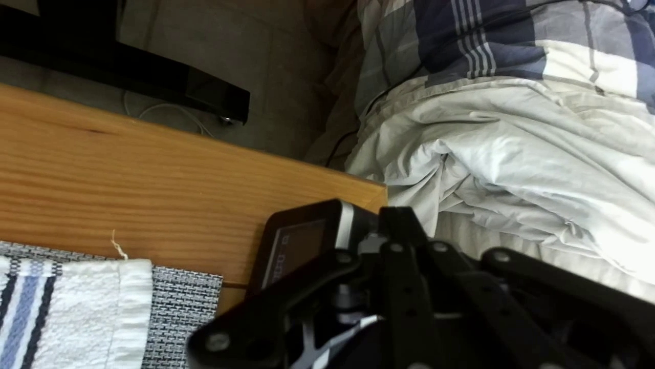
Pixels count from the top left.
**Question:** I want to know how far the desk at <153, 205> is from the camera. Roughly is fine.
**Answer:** 19 centimeters.

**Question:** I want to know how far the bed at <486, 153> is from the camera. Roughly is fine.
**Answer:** 41 centimeters.

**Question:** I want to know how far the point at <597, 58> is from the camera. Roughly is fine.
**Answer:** 50 centimeters.

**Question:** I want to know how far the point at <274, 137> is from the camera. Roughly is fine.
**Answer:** 99 centimeters.

